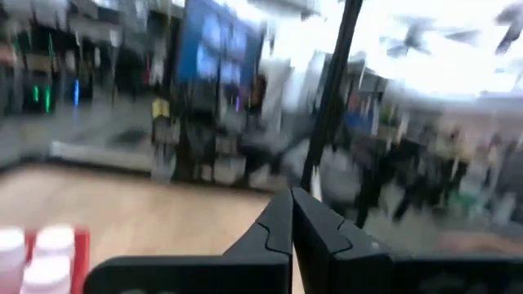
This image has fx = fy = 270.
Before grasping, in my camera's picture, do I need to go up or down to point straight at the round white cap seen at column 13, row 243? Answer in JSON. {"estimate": "down"}
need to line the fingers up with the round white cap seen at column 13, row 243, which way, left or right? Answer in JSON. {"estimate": "left"}
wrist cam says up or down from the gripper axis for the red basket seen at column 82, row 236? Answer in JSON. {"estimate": "down"}
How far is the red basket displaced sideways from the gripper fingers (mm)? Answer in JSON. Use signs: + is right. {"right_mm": -247}
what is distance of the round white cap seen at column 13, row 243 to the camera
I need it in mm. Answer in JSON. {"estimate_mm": 280}
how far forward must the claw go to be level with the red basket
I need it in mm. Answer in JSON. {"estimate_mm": 186}
